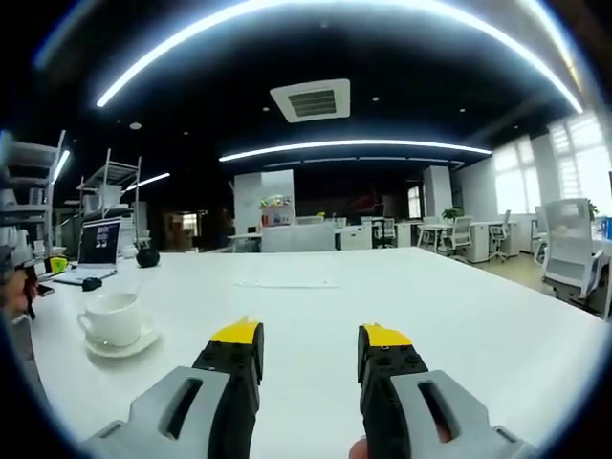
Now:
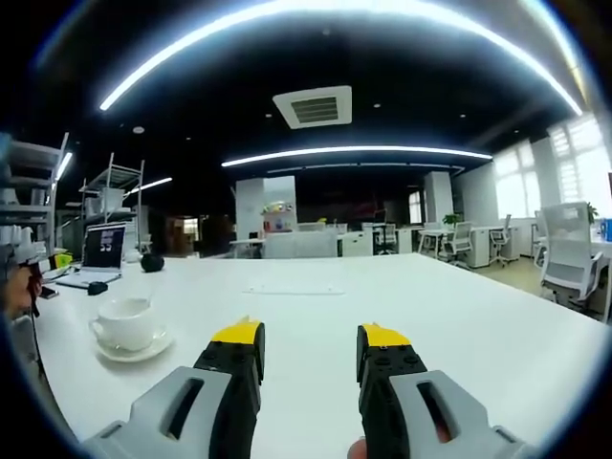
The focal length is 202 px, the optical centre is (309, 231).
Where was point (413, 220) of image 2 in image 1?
[412, 214]
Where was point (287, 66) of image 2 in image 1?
[285, 60]
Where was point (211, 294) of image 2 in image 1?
[207, 288]
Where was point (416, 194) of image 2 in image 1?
[415, 188]
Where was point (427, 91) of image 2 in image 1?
[427, 85]
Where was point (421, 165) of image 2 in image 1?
[420, 160]
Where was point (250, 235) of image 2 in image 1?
[248, 230]
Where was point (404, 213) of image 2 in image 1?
[402, 208]
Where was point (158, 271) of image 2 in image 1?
[153, 266]
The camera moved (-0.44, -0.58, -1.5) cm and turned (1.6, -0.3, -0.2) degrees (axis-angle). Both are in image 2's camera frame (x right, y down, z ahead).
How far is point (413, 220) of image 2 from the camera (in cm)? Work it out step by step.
Match in image 1: (412, 214)
Lens distortion: too large to triangulate
Depth by eye ≈ 508.5 cm
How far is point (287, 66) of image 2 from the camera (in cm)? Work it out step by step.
Match in image 1: (285, 60)
Lens distortion: too large to triangulate
Depth by eye ≈ 159.2 cm
